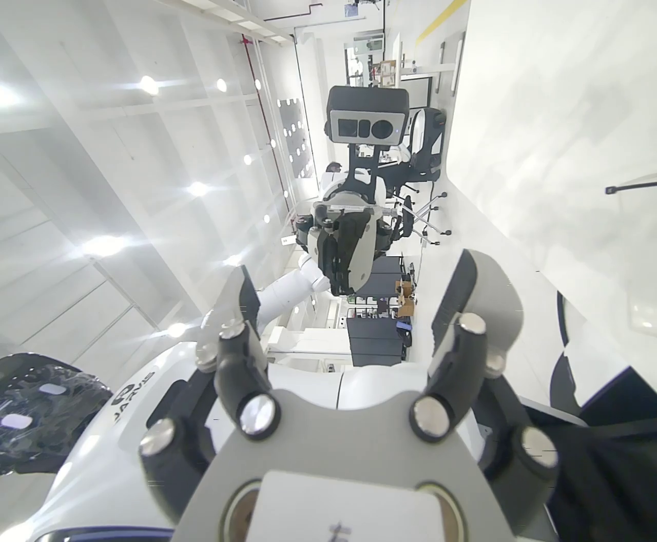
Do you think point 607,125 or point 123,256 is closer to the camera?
Point 607,125.
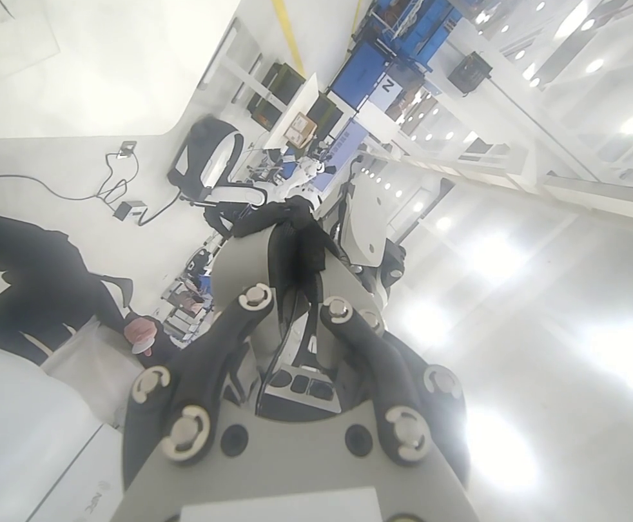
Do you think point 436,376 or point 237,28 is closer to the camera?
Point 436,376.
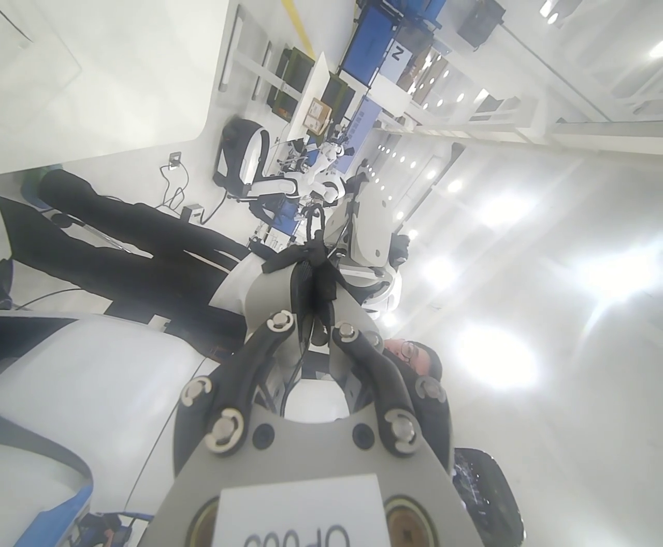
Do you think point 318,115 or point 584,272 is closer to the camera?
Point 318,115.
